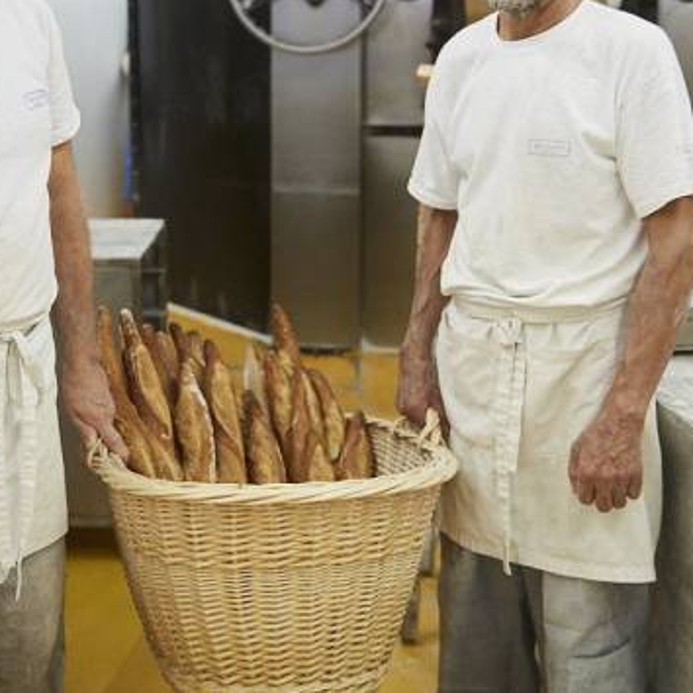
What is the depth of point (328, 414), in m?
1.95
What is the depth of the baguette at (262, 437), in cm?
184.4
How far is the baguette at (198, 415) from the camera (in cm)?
185.6
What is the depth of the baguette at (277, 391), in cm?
198.7
